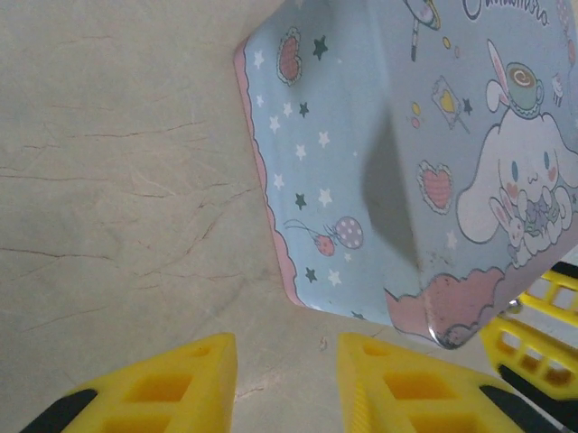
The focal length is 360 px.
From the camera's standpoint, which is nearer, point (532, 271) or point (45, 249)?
point (45, 249)

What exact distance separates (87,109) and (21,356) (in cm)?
8.0

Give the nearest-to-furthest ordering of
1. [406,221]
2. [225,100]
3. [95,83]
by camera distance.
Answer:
1. [406,221]
2. [95,83]
3. [225,100]

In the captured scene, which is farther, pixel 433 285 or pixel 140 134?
pixel 140 134

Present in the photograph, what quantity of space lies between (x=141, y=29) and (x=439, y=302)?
0.457ft

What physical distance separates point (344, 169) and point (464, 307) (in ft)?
0.181

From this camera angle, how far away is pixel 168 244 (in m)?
0.132

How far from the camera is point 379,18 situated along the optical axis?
9.3 cm

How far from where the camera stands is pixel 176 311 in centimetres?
13.2

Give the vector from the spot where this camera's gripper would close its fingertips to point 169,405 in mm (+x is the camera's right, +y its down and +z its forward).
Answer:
(-20, -3, -33)

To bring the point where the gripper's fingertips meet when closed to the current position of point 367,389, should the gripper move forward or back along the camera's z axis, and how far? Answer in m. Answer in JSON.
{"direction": "back", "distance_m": 0.029}

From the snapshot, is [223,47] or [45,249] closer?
[45,249]

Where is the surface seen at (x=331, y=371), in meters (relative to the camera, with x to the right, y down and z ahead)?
(0.024, 0.076, 0.174)

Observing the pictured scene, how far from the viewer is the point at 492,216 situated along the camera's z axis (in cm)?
11.9

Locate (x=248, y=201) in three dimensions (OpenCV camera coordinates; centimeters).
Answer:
(-1.5, -0.7, 15.4)

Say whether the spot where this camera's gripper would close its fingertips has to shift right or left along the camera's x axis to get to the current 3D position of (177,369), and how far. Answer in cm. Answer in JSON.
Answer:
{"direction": "left", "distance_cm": 2.2}

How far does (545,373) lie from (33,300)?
0.672 ft

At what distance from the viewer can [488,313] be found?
0.368ft

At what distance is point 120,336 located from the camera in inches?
4.76

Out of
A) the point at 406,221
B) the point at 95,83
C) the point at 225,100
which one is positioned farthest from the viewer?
the point at 225,100

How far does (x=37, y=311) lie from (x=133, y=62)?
0.298 ft

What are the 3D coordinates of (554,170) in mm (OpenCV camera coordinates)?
(116, -20, 150)

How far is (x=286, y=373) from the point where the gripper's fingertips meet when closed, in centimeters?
7.5

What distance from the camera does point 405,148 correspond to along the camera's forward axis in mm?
97

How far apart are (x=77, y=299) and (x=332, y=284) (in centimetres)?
8.7

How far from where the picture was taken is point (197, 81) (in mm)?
143

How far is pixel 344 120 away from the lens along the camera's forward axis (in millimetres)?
108
